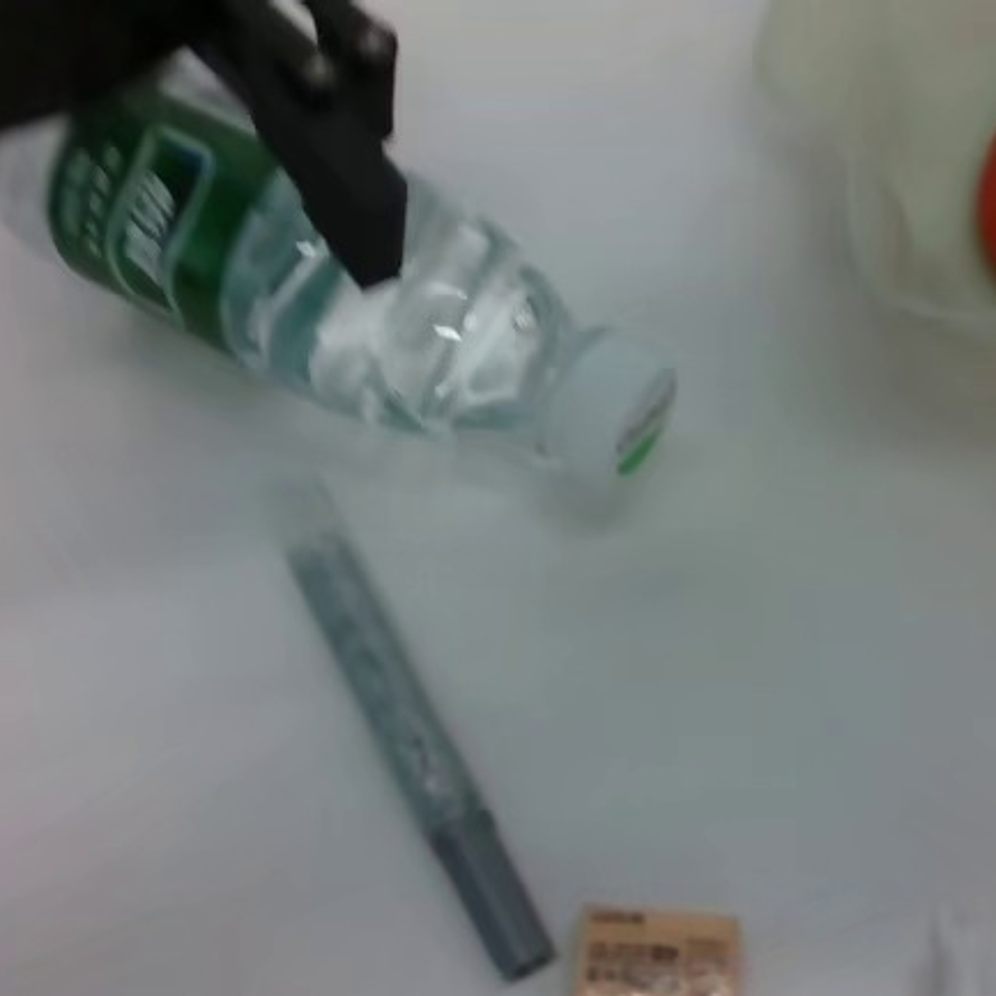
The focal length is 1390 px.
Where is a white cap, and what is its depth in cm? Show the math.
Position in the image: (608, 415)
Opposite edges: (572, 475), (644, 349)
Span in pixels = √((644 - 572)² + (475 - 349)²) = 145 px
Physical span ≈ 3.2 cm
Distance from the camera = focal length × physical span / span in pixels = 1390 × 3.2 / 145 = 30.7 cm
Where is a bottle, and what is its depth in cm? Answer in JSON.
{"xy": [157, 194], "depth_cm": 31.4}
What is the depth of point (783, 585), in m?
0.323
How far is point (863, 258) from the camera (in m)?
0.334
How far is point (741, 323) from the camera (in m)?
0.364
